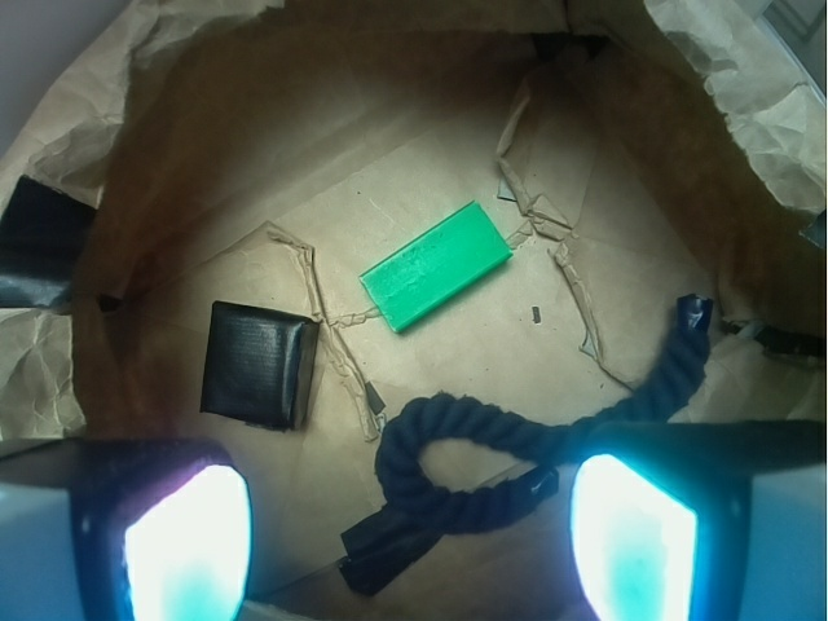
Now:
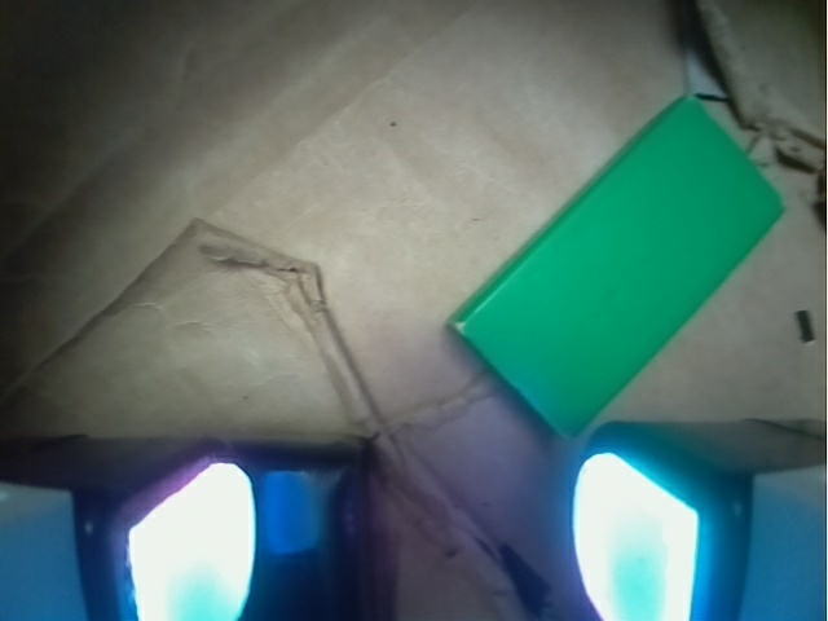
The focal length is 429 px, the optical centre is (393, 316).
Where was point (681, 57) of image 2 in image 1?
[499, 178]
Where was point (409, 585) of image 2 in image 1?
[324, 390]
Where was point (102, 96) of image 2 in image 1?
[239, 164]
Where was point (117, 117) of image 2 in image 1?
[243, 172]
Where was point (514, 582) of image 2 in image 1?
[369, 398]
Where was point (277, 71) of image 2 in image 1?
[313, 163]
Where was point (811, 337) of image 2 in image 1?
[539, 320]
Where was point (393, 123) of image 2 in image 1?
[359, 192]
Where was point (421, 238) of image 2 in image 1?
[360, 244]
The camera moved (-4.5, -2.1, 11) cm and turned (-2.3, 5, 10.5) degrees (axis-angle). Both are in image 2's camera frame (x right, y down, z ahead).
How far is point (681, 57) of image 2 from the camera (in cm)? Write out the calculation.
Same point in image 1: (499, 178)
Lens distortion: too large to triangulate
Estimated depth ≈ 8.7 cm
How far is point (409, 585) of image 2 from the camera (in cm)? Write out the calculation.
Same point in image 1: (324, 390)
Lens distortion: too large to triangulate
Estimated depth ≈ 8.2 cm
